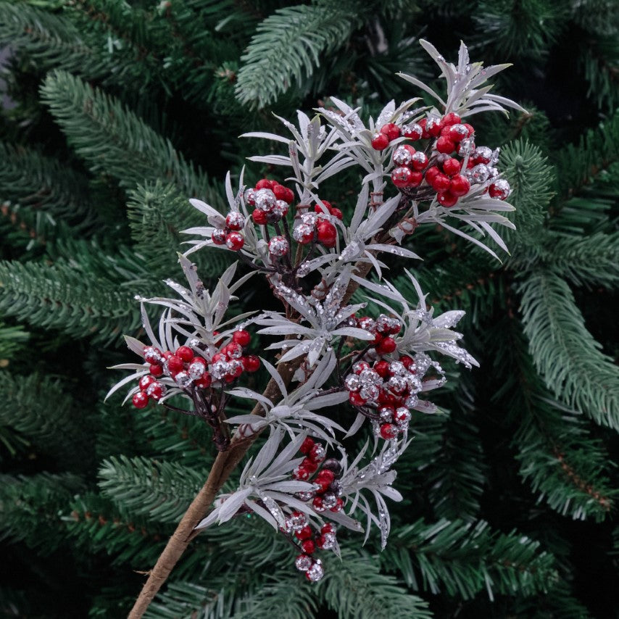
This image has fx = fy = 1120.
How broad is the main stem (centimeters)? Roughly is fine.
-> 1 cm
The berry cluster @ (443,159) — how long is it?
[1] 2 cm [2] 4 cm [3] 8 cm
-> 3
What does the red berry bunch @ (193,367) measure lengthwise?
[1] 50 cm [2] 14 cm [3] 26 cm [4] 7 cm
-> 4
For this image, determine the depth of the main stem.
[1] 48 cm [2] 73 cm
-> 2
